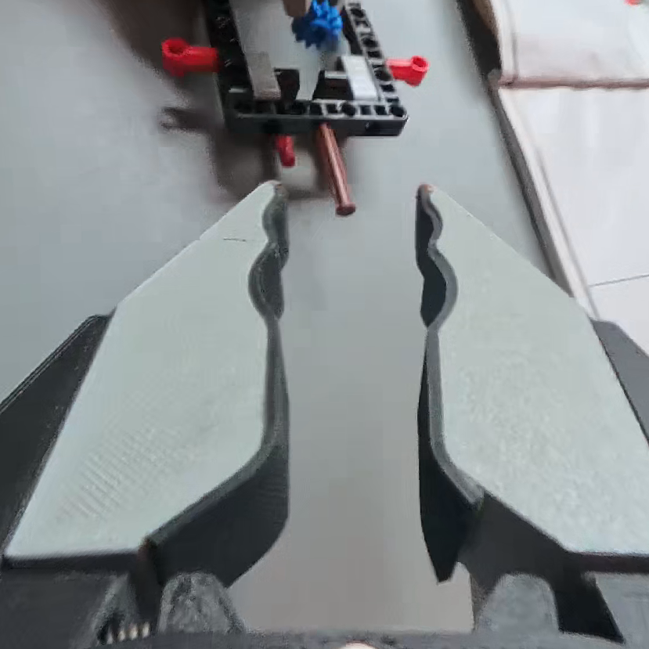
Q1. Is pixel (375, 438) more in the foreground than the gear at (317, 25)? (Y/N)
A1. N

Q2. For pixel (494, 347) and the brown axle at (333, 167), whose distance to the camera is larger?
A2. the brown axle at (333, 167)

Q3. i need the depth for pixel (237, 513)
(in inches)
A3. 2.9 in

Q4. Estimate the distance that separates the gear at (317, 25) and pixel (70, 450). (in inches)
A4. 5.1 in

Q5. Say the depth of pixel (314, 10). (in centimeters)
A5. 16.0 cm

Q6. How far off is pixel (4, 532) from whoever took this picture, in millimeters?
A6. 70 mm

